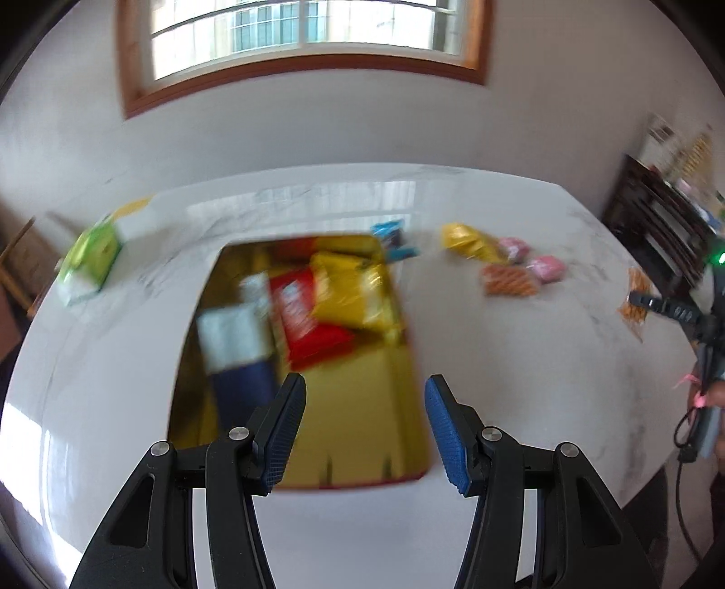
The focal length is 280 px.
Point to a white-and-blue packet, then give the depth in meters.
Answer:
[236, 345], 0.198 meters

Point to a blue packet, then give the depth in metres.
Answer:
(392,240), 0.360 metres

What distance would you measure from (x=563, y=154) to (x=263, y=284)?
1762 mm

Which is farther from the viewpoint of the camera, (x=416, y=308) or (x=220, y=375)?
(x=416, y=308)

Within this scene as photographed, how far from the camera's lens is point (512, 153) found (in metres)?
1.119

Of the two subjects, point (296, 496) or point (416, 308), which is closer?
point (296, 496)

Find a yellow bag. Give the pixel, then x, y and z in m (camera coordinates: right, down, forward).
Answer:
(351, 295), at (-0.011, -0.011, 0.258)

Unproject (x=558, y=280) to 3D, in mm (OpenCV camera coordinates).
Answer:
(283, -39, 330)

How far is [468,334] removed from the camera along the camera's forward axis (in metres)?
0.266

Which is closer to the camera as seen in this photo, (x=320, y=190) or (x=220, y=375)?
(x=220, y=375)

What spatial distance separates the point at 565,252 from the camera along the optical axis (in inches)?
15.02

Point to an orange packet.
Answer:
(510, 281)

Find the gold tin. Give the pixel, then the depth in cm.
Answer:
(363, 408), 21.5 cm

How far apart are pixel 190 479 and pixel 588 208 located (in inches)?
92.77

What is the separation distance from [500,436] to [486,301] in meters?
0.253

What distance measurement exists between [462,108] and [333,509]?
1347 millimetres

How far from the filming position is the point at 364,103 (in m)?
0.879

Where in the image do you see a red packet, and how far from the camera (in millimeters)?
[308, 317], 253 millimeters

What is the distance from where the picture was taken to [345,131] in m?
0.959

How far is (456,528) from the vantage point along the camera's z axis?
0.489 ft

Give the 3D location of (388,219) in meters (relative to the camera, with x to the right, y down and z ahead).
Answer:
(0.037, -0.130, 0.399)

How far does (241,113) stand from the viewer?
0.798 meters

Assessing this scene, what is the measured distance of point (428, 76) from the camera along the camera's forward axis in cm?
81.1
